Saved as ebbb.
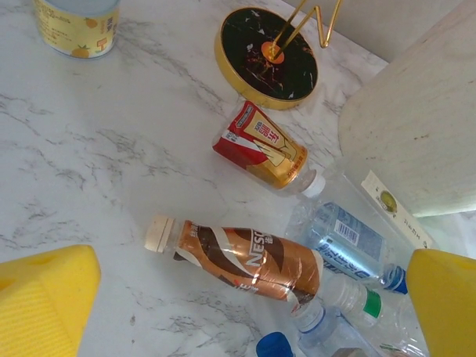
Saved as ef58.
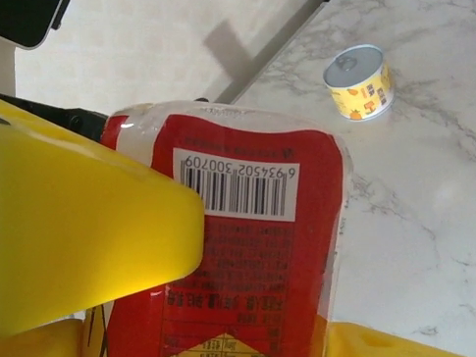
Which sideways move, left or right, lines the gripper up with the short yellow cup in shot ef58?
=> Right.
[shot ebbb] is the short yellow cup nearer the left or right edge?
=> Left.
